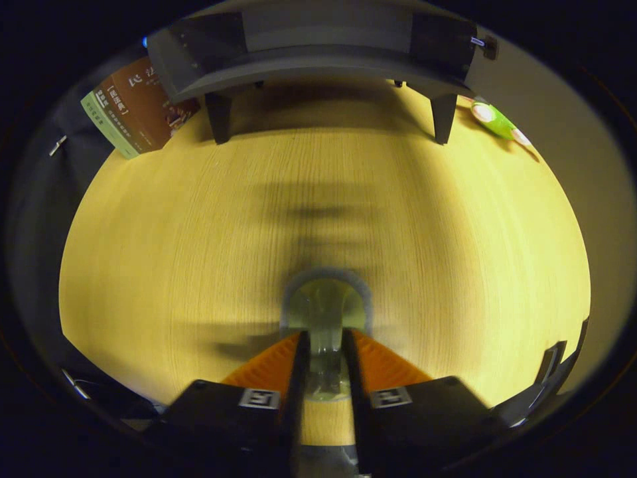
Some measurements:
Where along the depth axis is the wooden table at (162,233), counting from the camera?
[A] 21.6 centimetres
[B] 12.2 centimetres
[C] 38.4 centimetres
A
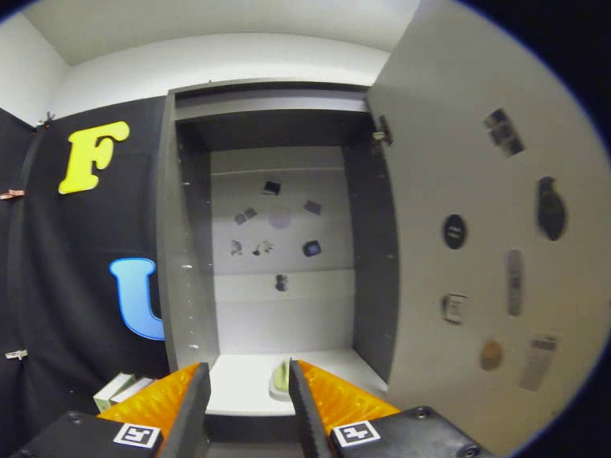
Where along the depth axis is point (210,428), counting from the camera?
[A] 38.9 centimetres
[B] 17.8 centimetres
A
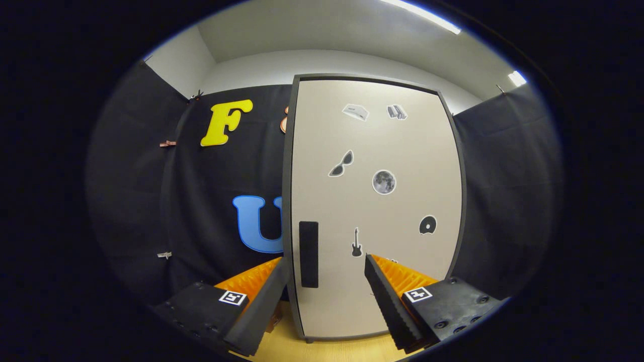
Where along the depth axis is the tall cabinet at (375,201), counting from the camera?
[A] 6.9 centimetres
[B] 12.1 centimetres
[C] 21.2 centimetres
C
